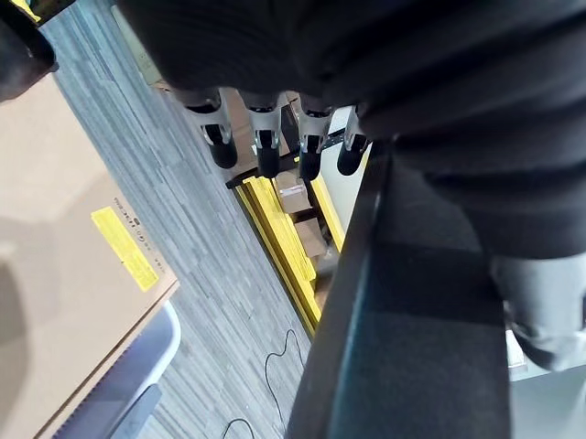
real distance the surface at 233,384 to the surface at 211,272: 0.531 m.
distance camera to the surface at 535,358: 0.123 m.
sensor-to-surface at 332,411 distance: 0.088 m.
